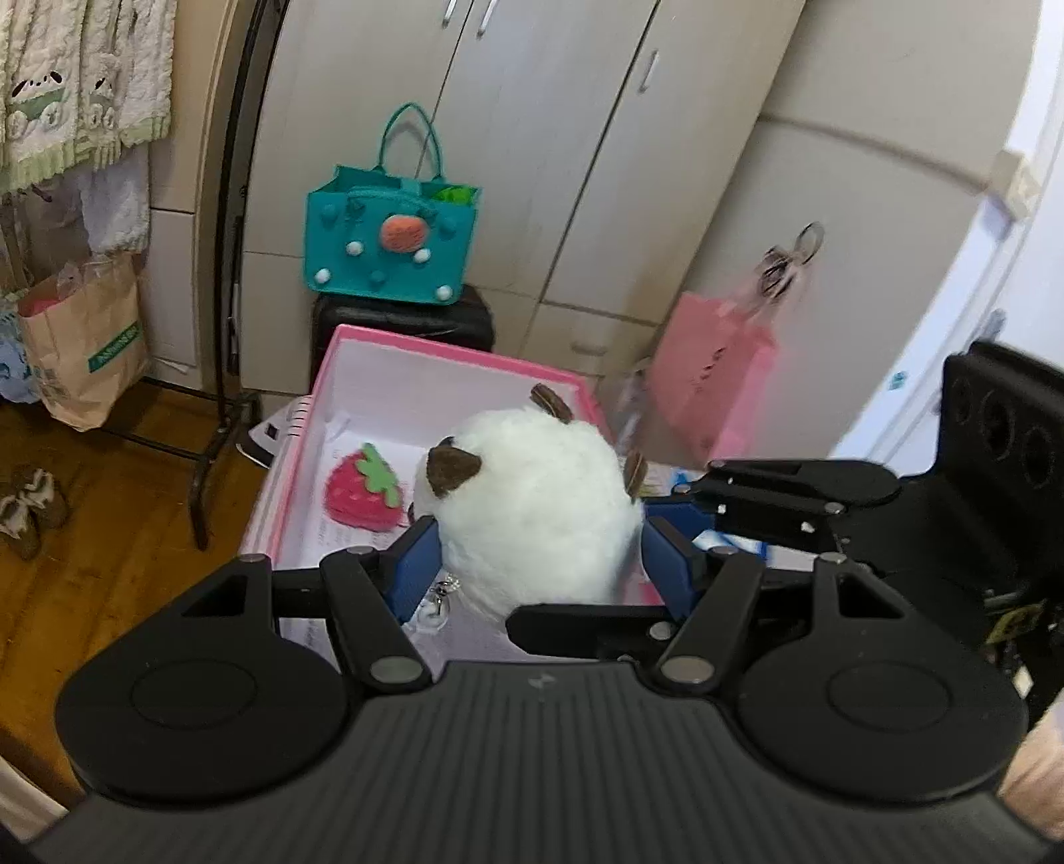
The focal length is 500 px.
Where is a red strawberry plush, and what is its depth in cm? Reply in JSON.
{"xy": [364, 496], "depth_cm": 33.0}
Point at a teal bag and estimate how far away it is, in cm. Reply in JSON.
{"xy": [382, 235], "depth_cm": 76.1}
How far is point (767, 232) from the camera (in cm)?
95.3
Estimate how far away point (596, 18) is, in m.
0.755
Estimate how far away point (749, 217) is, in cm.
101.6
